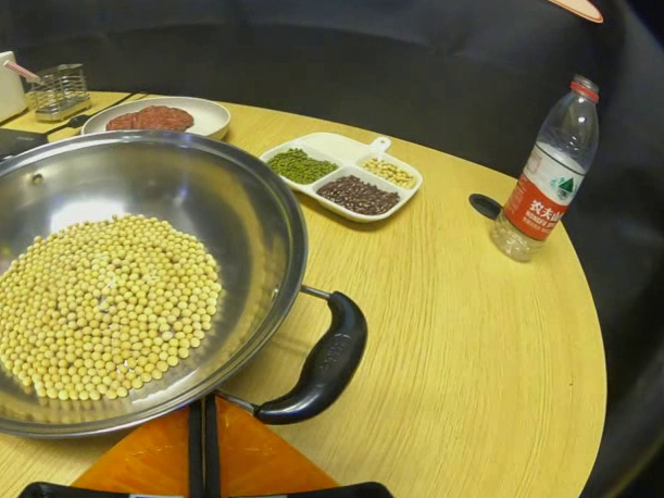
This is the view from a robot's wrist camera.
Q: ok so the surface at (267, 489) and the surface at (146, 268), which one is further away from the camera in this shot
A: The surface at (146, 268)
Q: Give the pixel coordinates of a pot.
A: (94, 278)
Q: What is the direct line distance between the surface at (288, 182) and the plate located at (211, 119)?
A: 238 mm
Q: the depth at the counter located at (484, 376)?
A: 235 mm
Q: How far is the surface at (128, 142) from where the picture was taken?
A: 237 mm
